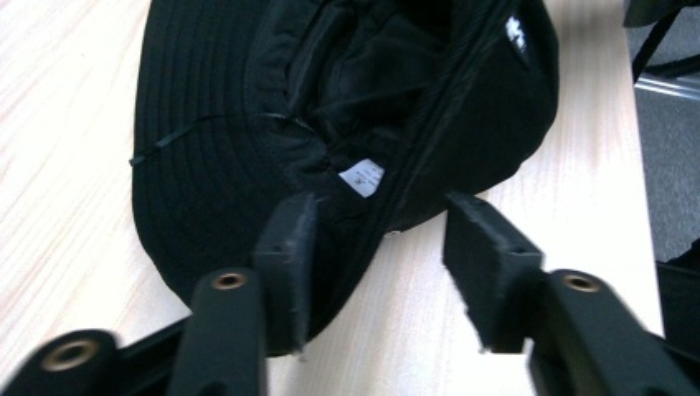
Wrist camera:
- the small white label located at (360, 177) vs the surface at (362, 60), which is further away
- The surface at (362, 60) is the farther one.
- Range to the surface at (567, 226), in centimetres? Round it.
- Depth: 20 cm.
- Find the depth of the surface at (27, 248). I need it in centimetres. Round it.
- The camera is 19 cm from the surface at (27, 248).
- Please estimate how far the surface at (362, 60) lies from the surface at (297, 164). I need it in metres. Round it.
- Somewhere around 0.08 m.
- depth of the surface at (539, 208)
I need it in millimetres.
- It's 207 mm away.
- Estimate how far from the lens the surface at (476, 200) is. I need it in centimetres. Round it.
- Roughly 10 cm.
